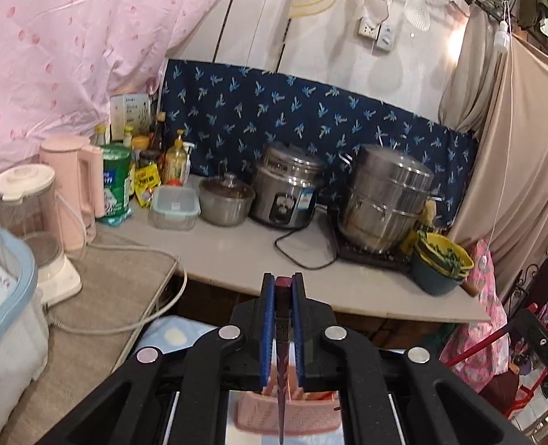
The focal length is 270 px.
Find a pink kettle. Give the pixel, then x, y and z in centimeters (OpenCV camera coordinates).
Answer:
[72, 188], at (-43.0, -6.5, 44.9)

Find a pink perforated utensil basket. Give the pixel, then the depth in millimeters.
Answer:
(295, 416), 308 millimeters

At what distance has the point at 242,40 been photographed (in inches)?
38.13

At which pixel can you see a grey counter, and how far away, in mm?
[238,259], 723 mm

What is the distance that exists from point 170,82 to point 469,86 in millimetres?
1355

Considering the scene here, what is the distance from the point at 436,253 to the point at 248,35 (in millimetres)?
1129

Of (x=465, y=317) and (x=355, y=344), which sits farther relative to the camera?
(x=465, y=317)

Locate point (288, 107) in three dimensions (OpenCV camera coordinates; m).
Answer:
(0.055, -0.455, 0.993)

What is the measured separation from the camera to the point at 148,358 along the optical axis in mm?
61

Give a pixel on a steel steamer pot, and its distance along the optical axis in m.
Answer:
[386,198], 0.751 m

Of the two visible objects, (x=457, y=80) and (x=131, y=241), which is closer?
(x=131, y=241)

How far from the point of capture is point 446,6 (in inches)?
31.31

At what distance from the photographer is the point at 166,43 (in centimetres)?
76.9

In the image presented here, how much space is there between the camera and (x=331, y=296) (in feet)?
2.226

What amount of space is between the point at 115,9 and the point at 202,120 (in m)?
0.616

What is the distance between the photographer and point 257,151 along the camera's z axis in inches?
43.21

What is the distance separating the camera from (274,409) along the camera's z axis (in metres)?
0.298

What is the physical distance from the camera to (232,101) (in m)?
1.002

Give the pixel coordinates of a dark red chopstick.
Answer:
(282, 337)

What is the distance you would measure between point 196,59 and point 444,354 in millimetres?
1673

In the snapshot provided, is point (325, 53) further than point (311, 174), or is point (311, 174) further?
point (325, 53)

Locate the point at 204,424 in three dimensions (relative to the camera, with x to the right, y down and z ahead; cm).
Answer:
(-1.4, 4.1, 4.2)

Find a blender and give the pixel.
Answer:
[38, 224]
